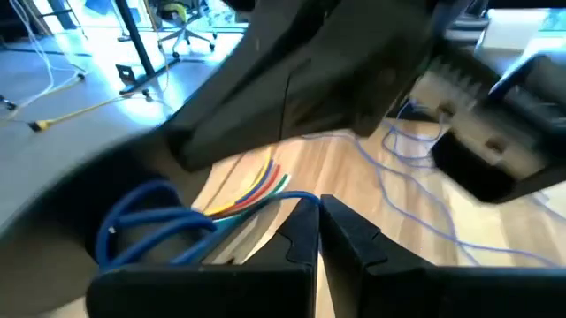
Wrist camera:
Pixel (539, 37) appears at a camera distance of 2.4 m.
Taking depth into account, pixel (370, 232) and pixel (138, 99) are 3.0 m apart.
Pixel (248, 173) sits 0.4 m from the camera.
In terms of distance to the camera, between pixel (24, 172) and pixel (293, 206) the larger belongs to pixel (24, 172).
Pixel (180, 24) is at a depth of 3.4 m.
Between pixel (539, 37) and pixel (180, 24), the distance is 3.6 m.
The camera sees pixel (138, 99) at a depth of 2.7 m.
